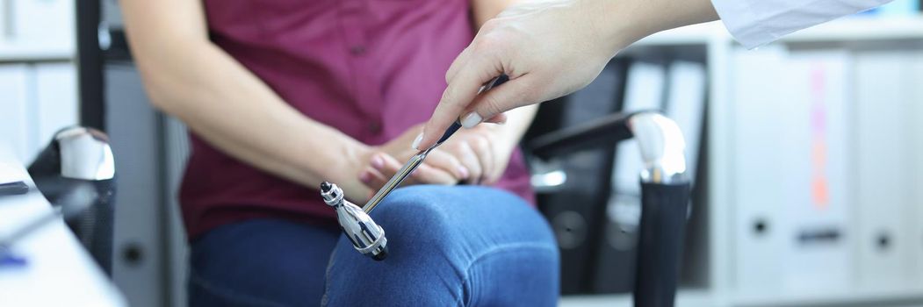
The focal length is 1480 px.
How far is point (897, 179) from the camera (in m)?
1.97
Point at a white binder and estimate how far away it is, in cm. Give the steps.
Location: (790, 172)
Endpoints: (790, 53), (792, 293)
Size in the image = √((792 - 790)² + (293 - 53)²) = 240 px
True size ≈ 31.0 cm
Depth = focal length × true size / size in the image = 1480 × 31.0 / 240 = 191.2 cm
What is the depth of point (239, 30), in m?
1.26
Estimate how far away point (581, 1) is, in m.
1.00
